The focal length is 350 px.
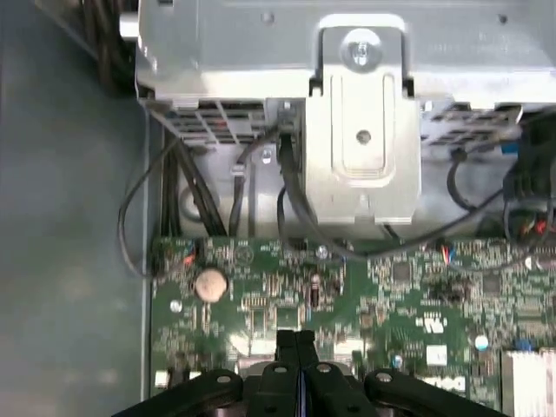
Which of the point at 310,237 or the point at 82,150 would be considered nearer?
the point at 82,150

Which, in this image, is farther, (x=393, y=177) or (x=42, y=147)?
(x=393, y=177)

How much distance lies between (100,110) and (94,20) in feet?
0.129

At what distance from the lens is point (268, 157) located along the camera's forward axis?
0.778 ft

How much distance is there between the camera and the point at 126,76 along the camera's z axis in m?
0.161

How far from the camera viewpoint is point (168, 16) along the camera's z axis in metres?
0.148

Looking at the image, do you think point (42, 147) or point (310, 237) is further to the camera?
point (310, 237)

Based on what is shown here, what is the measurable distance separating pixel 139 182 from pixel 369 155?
12.9 centimetres

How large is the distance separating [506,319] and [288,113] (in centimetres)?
19.2

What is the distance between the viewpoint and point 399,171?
143mm

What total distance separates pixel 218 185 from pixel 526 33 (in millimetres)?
186

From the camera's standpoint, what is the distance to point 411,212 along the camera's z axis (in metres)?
0.143

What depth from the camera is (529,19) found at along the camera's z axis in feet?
0.476

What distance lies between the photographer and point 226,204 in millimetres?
242

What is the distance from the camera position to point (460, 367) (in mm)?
219

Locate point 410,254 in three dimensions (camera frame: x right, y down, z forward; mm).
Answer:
(87, 28, 223)

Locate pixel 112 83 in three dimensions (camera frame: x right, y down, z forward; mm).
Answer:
(-78, -62, 164)
